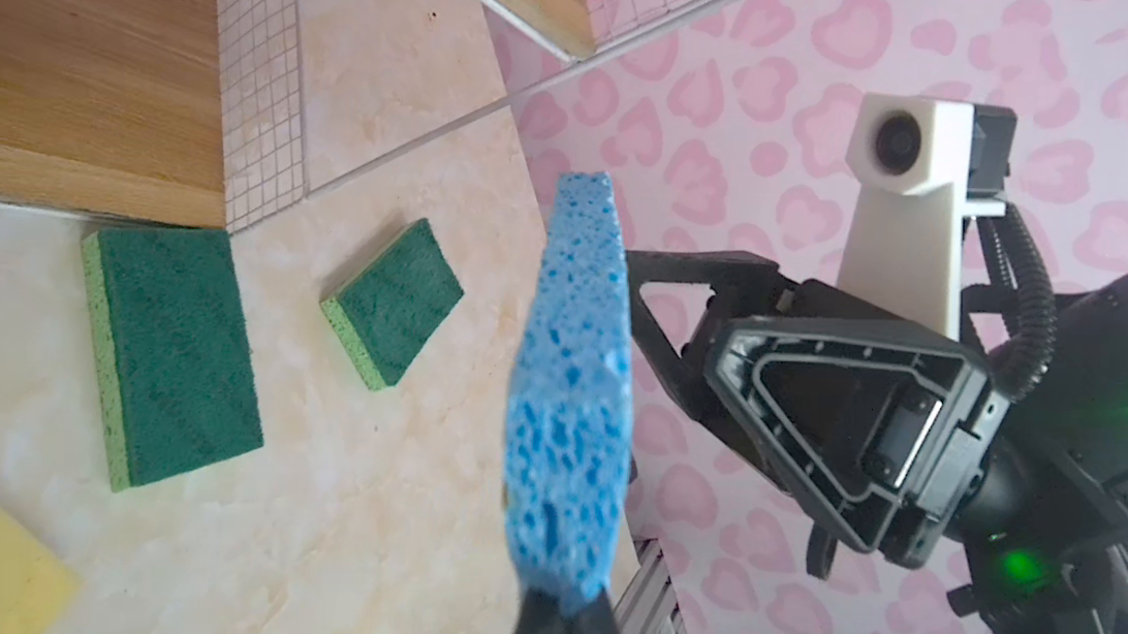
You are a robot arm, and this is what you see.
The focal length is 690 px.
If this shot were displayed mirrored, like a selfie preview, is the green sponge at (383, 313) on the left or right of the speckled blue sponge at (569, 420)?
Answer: right
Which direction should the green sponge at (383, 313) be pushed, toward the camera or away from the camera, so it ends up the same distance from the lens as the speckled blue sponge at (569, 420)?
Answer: toward the camera
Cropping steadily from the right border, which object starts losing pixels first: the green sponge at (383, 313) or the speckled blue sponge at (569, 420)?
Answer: the speckled blue sponge
